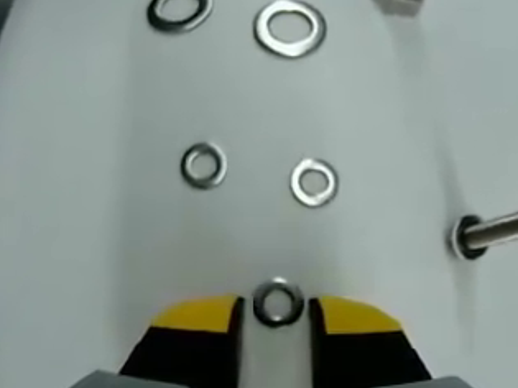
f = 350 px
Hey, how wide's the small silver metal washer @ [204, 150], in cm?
roughly 1.8 cm

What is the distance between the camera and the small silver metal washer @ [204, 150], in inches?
roughly 5.6 in

